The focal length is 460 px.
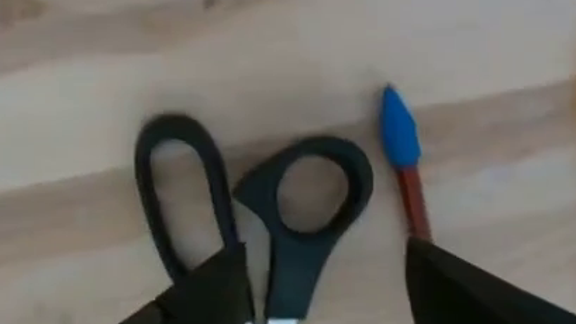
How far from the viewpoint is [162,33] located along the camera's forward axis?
0.478 ft

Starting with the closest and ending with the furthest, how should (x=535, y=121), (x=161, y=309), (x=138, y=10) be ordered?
1. (x=161, y=309)
2. (x=138, y=10)
3. (x=535, y=121)

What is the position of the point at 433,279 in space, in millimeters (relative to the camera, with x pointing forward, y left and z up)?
(89, -28, -23)

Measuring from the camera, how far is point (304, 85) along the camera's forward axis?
0.156 metres

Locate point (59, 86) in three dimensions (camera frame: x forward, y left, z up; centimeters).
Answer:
(14.7, 7.4, 2.4)

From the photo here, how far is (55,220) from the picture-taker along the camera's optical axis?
6.32 inches

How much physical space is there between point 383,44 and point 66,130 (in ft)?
0.362

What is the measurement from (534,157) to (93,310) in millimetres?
180

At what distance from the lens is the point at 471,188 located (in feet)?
0.578

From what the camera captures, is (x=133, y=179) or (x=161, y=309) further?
(x=133, y=179)

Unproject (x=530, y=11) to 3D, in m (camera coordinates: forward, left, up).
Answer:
(0.158, -0.083, 0.051)

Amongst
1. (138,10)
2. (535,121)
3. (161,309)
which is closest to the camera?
(161,309)

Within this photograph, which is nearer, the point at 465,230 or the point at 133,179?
the point at 133,179

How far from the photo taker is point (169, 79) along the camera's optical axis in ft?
0.493

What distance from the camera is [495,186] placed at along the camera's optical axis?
0.177m

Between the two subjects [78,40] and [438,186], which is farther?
[438,186]

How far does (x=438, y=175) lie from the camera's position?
6.81 inches

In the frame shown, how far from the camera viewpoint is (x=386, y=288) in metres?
0.186

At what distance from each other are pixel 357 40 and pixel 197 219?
0.084 metres

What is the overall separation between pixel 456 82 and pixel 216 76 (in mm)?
84

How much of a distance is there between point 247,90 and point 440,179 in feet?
0.262

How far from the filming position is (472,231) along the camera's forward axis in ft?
0.599

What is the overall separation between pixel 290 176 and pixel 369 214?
35 mm
